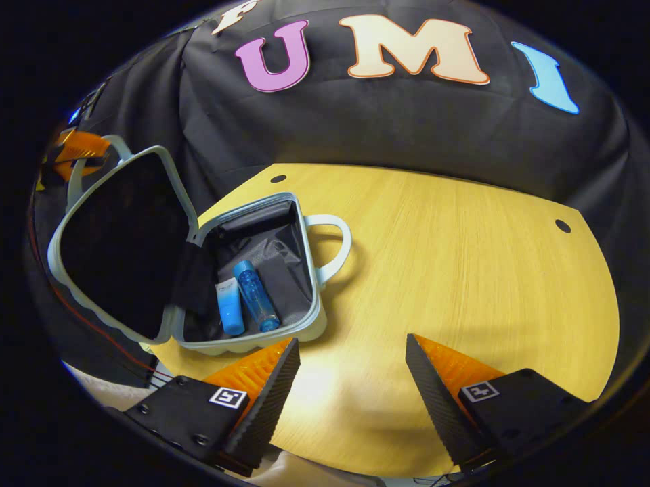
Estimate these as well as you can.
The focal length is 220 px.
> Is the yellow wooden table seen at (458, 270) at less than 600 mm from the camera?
Yep.
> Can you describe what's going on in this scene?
A pale blue case with a dark lining lies open on a light wooden table, with blue toiletry-like containers inside. Black cloth hangs behind the table, decorated with big colorful letters. The black and orange fingers of a gripper reach in from the bottom of the view.
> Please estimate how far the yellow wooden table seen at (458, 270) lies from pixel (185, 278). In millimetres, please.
Around 459 mm.
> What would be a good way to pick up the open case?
Close it first, then lift by the handle.
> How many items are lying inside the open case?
Two
